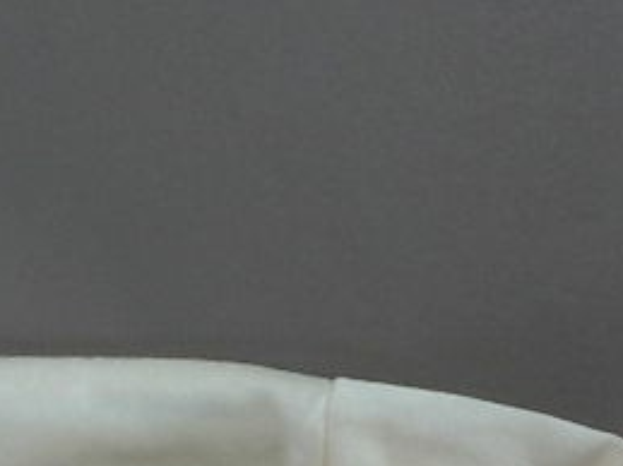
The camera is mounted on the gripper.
Depth estimate for the surface at (208, 387), please. Answer in centimetres. Number only. 22.2
Depth estimate for the surface at (383, 332), please. Answer in centimetres. Number only. 21.9
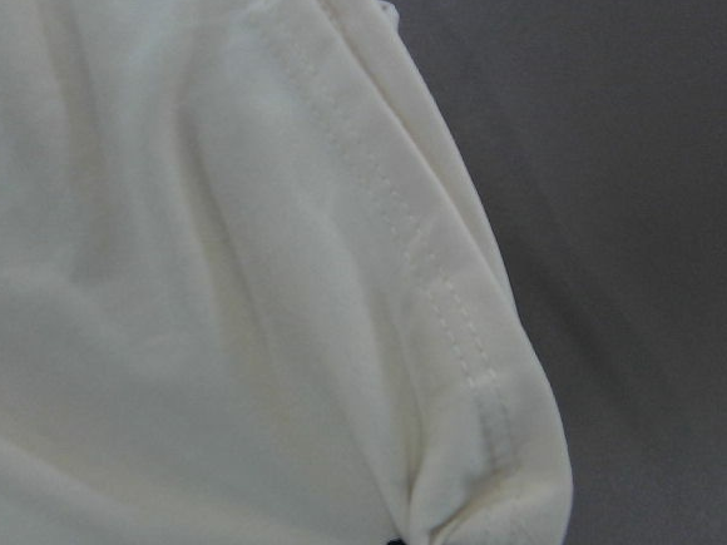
Depth estimate for the surface at (18, 171), please. Answer in centimetres. Number only. 16.3
Depth estimate for the surface at (555, 169), please. Answer in centimetres. Number only. 16.7
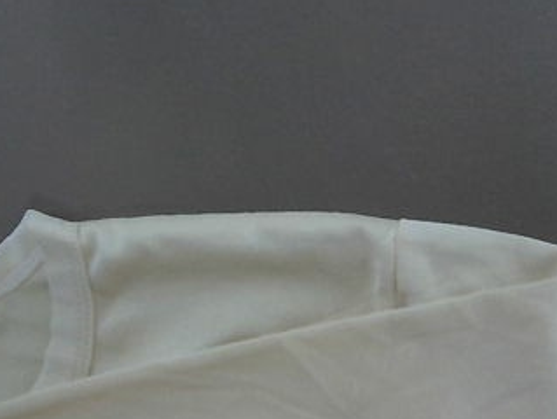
Depth estimate for the surface at (402, 27), please. Answer in centimetres. Number only. 25.4
Depth estimate for the surface at (388, 191), please. Answer in centimetres. Number only. 26.3
